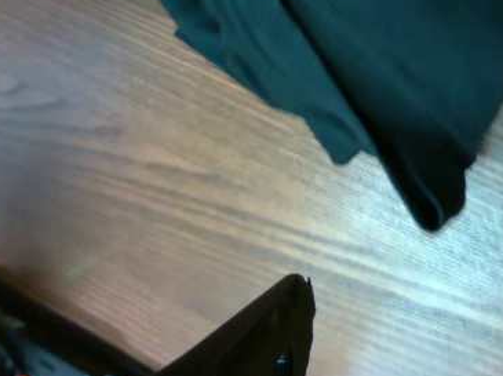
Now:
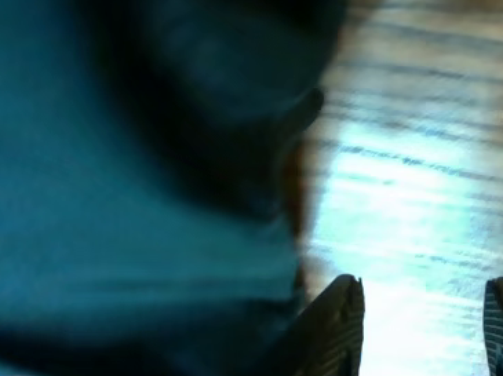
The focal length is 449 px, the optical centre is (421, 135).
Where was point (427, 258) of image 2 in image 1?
out of view
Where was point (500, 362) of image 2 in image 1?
on the gripper
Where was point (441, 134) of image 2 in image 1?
out of view
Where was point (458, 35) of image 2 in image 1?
out of view
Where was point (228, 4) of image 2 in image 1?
out of view
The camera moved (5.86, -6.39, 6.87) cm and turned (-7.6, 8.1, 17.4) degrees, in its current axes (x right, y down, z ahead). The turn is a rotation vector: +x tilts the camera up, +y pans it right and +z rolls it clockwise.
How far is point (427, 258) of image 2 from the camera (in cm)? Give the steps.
Match in image 1: out of view, so can't triangulate
Depth ≈ 13.7 cm
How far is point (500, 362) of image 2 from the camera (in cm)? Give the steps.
Match in image 1: it moves with the camera, so can't triangulate
Depth ≈ 8.7 cm
